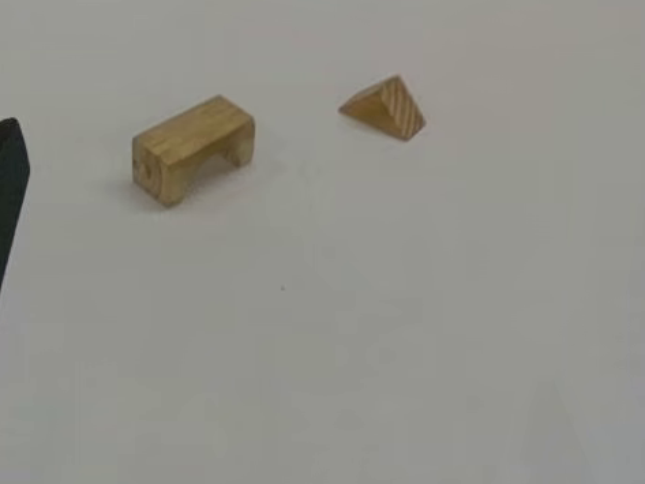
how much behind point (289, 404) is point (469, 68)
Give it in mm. 200
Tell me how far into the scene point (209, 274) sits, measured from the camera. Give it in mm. 414
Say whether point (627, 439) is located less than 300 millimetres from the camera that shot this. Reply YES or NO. NO.
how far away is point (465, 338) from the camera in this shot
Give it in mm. 403
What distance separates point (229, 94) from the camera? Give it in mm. 521
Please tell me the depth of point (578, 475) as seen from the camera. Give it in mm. 359
